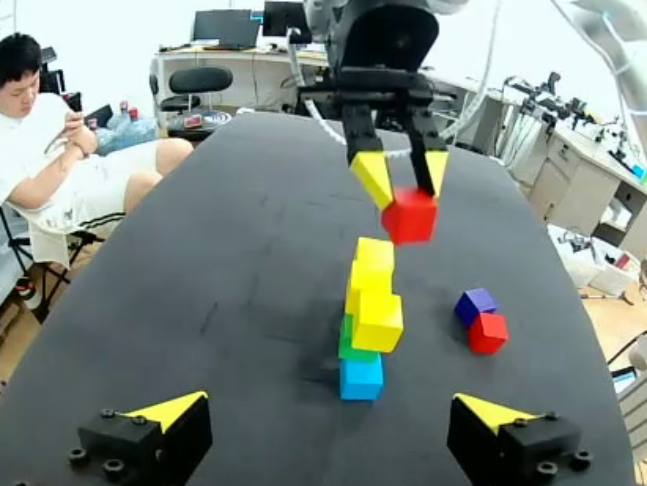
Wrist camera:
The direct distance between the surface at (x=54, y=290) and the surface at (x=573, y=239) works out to 285.1 cm.
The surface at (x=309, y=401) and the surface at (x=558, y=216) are 211.0 cm apart.
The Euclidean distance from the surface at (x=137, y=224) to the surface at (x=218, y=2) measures 337.7 cm.
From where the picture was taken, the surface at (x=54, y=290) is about 110.3 cm away.
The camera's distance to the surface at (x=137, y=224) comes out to 40.0 cm.
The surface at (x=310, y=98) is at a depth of 24.6 cm.
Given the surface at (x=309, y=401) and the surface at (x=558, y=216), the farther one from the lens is the surface at (x=558, y=216).
